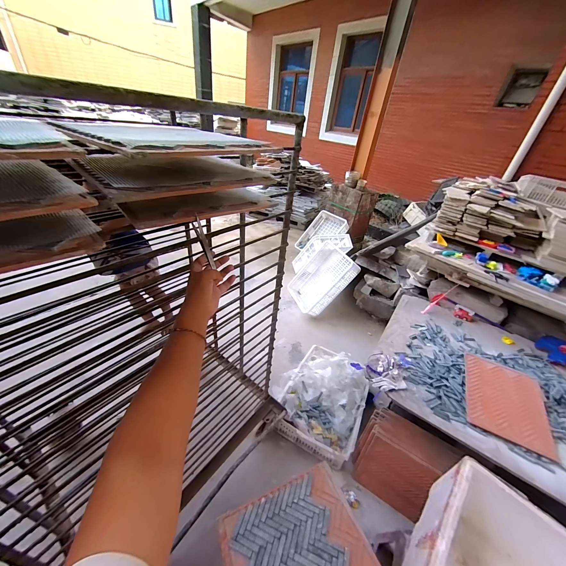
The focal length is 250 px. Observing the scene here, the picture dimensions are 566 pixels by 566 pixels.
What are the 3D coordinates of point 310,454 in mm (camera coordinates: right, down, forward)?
(139, 862, 1237)

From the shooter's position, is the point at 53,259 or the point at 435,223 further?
the point at 435,223

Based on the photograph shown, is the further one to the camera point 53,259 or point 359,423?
point 359,423

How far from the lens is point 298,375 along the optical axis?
4.790ft

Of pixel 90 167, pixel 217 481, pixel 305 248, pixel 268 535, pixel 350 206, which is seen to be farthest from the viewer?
pixel 350 206

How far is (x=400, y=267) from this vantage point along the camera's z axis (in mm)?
1959

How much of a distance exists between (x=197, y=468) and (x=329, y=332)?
1.393 metres

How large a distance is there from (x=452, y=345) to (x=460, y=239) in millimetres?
632

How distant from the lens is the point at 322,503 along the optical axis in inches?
28.24

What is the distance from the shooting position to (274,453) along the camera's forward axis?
1.222 metres

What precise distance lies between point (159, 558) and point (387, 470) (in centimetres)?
117.2

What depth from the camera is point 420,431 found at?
107.4 centimetres

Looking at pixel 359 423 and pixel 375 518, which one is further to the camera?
pixel 359 423

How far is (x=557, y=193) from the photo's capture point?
1.494 m

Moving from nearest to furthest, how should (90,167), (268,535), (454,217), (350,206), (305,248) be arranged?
(90,167), (268,535), (454,217), (305,248), (350,206)

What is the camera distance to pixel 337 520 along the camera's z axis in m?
0.692

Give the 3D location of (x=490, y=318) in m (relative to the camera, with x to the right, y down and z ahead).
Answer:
(1.295, 0.219, 1.538)

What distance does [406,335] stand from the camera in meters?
1.385

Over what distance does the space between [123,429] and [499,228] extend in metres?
1.843

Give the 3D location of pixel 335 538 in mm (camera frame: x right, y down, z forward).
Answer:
(140, 687, 662)

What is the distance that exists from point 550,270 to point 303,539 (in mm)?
1663

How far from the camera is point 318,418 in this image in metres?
1.318

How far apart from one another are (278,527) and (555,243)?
174.1 cm
